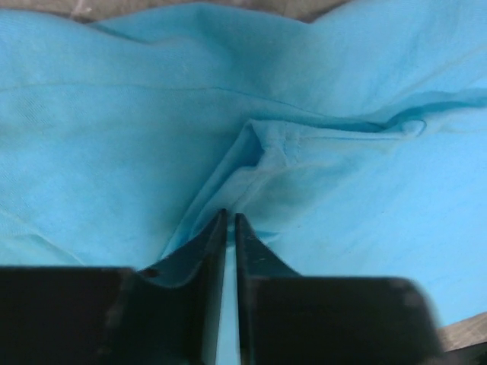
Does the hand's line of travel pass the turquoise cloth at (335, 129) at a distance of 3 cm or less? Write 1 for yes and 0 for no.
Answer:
0
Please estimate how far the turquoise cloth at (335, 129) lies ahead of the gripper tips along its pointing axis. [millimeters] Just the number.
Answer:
24
